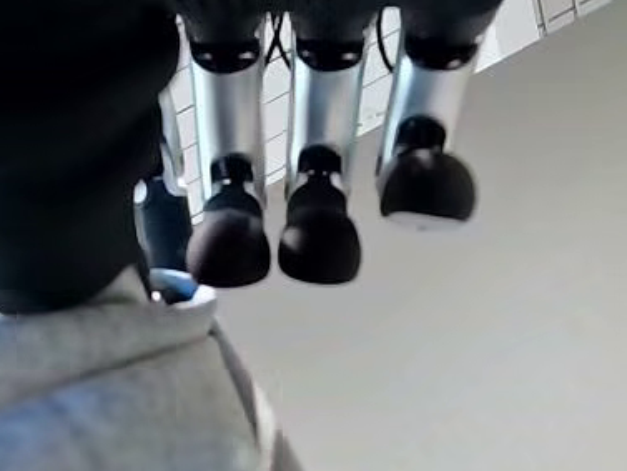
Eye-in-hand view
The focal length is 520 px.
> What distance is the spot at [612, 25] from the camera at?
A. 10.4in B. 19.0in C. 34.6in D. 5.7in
C. 34.6in
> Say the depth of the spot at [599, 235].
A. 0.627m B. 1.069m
A. 0.627m
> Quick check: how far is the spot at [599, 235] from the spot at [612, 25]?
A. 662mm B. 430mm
B. 430mm
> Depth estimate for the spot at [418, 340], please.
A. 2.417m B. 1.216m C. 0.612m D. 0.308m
C. 0.612m
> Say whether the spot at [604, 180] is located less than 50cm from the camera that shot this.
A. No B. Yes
A. No
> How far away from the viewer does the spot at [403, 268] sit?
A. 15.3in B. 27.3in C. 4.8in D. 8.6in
B. 27.3in
